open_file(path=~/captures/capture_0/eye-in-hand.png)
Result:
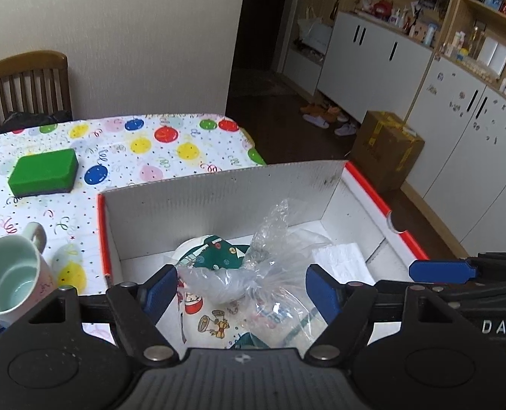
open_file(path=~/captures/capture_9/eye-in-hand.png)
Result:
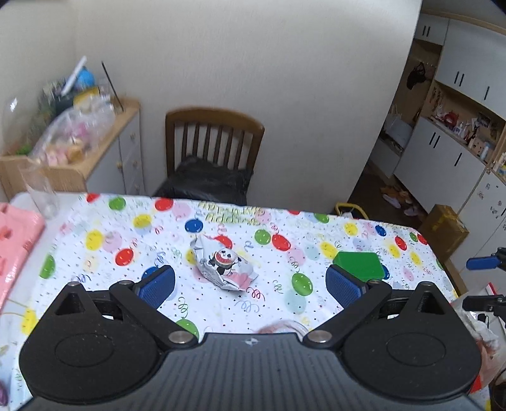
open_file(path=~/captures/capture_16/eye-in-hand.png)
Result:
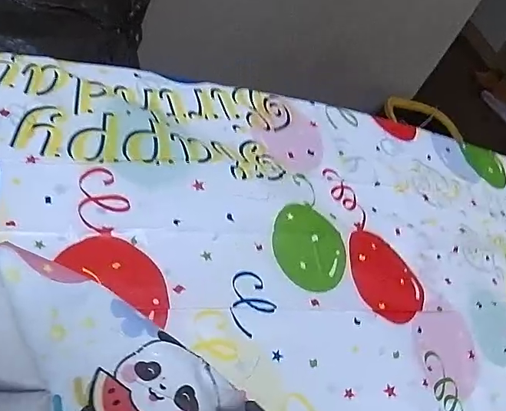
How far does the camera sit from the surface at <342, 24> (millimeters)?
1068 mm
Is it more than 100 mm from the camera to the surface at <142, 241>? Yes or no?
Yes
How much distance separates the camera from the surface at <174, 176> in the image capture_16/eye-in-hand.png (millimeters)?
223 mm
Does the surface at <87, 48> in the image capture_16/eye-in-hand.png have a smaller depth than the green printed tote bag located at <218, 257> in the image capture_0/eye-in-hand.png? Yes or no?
No
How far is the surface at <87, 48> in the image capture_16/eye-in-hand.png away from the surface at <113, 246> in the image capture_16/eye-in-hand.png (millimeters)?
490 mm
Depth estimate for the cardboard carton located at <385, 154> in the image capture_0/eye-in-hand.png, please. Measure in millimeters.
1531 mm
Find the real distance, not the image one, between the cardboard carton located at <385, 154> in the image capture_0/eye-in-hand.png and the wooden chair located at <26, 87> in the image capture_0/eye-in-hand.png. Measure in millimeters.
1846 mm
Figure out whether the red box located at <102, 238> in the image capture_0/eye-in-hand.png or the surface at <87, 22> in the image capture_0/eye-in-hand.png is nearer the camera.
The red box located at <102, 238> in the image capture_0/eye-in-hand.png
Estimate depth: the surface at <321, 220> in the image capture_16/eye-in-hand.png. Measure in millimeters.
242 mm
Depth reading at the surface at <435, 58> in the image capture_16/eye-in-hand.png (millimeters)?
1208 mm
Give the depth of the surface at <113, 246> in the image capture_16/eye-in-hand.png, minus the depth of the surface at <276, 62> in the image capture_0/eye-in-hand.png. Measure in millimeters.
-2526 mm
